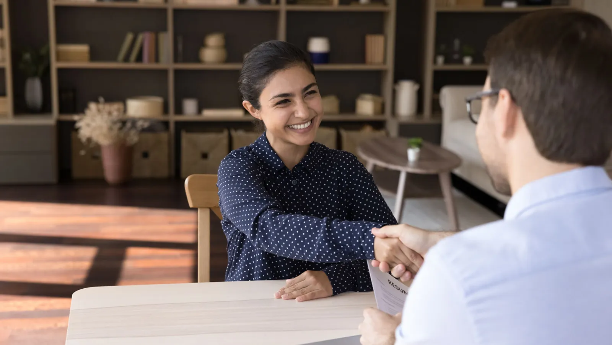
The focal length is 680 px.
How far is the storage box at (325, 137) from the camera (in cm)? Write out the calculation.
Edge pixels: (315, 138), (336, 137)
True size: about 17.0 cm
Size in the image = sqrt((336 - 315)^2 + (138 - 137)^2) = 21 px
Distance from the camera = focal length * true size / size in the image = 680 * 17.0 / 21 = 550.5 cm
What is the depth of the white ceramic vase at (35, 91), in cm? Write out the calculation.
Edge pixels: (33, 77), (33, 110)
True size: about 25.2 cm
Size in the image = 110 - 77 = 33 px
Distance from the camera = focal length * true size / size in the image = 680 * 25.2 / 33 = 519.3 cm
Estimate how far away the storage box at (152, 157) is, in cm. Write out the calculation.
Edge pixels: (150, 132), (150, 178)
True size: about 35.5 cm
Size in the image = 178 - 132 = 46 px
Distance from the camera = focal length * true size / size in the image = 680 * 35.5 / 46 = 524.8 cm
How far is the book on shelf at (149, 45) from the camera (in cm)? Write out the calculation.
Edge pixels: (149, 31), (149, 63)
True size: about 24.3 cm
Size in the image = 63 - 31 = 32 px
Distance from the camera = focal length * true size / size in the image = 680 * 24.3 / 32 = 516.4 cm
